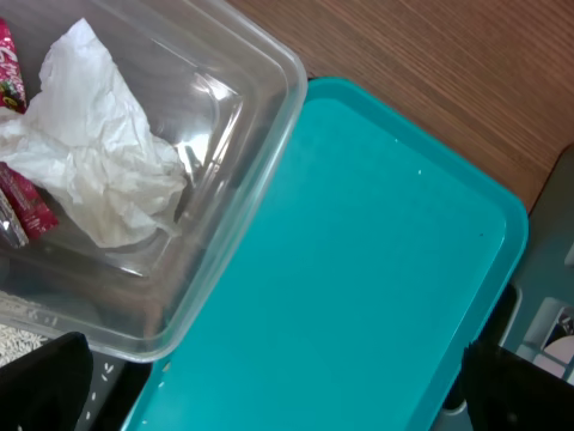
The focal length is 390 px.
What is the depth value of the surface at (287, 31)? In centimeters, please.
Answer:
Roughly 30.4 cm.
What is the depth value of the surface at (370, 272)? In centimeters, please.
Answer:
Roughly 36.8 cm.
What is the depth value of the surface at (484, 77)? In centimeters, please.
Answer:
Roughly 37.5 cm.
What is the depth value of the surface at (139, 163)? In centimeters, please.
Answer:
Roughly 26.0 cm.
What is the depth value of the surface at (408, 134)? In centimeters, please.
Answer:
Roughly 34.4 cm.
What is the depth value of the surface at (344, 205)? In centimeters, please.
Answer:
Roughly 34.6 cm.
